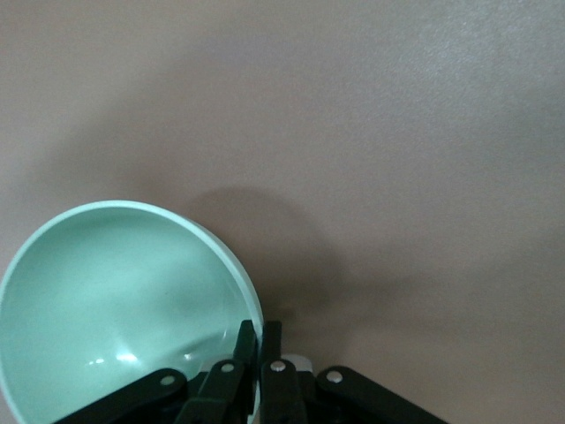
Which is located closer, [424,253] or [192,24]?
[424,253]

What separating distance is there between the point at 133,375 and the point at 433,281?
16.8 cm

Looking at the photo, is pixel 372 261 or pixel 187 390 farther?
pixel 372 261

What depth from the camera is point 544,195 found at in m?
0.158

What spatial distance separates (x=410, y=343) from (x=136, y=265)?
154 mm

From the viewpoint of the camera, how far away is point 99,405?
97 mm

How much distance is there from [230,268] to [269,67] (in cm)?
11.3

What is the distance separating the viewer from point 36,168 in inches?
9.12

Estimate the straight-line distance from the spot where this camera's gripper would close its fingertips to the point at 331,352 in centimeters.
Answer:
5.5

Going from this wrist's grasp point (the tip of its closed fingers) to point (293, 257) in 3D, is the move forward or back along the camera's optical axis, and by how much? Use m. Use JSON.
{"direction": "forward", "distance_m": 0.031}

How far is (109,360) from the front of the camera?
0.179 meters

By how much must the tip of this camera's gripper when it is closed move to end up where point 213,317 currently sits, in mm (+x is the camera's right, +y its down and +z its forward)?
(-28, -3, 21)

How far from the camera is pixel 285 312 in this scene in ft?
0.661

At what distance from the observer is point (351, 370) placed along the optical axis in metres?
0.111

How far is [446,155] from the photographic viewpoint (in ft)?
0.550

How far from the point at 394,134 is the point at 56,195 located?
0.726ft

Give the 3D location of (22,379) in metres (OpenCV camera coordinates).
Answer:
(-0.118, 0.075, 0.152)

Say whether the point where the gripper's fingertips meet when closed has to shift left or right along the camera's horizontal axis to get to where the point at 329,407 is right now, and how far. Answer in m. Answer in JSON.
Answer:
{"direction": "right", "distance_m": 0.025}

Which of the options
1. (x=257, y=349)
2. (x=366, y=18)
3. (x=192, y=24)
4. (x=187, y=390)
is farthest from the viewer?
(x=192, y=24)

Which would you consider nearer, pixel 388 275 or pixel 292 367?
pixel 292 367

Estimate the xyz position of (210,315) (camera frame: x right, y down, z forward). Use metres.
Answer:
(-0.040, 0.056, 0.185)

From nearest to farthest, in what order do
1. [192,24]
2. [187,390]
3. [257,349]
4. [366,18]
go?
[187,390] → [257,349] → [366,18] → [192,24]

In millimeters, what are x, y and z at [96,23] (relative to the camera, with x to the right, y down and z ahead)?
(-116, -117, 208)

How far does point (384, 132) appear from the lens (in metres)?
0.174

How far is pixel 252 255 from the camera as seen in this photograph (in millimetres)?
201

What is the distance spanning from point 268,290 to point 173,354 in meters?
0.063

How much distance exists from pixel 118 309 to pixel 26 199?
0.413 feet
